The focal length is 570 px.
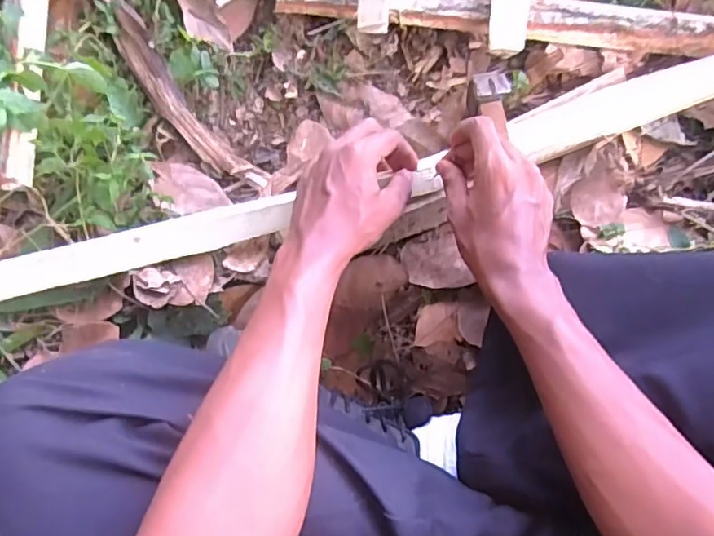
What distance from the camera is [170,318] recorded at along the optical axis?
0.507m

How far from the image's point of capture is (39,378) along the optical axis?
1.101 feet

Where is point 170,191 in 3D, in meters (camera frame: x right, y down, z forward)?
(-0.177, -0.073, 0.548)

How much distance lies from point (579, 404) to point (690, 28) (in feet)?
1.307

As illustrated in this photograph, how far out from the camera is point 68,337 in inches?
19.34

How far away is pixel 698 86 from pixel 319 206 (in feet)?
1.218

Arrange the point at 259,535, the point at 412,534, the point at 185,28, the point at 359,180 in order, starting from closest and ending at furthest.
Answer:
the point at 259,535, the point at 412,534, the point at 359,180, the point at 185,28

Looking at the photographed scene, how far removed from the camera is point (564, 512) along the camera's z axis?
421 mm

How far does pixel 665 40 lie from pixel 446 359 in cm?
36.7

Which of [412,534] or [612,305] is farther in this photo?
[612,305]

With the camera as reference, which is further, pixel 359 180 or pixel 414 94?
pixel 414 94

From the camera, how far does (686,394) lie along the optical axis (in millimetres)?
373

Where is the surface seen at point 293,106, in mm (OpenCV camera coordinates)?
(-62, -158, 567)

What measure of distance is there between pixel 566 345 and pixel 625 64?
32.1 centimetres

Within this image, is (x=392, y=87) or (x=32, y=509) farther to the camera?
(x=392, y=87)

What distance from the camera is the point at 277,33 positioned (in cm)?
56.7

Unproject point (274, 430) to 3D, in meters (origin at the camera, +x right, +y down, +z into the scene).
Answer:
(-0.047, 0.093, 0.322)

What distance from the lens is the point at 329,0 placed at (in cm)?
54.5

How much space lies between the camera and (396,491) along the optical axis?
385 mm

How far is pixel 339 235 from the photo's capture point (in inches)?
16.53

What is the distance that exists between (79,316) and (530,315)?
0.381 meters

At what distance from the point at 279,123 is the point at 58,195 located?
0.703ft

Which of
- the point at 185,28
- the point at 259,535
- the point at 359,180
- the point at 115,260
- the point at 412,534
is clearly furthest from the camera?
the point at 185,28
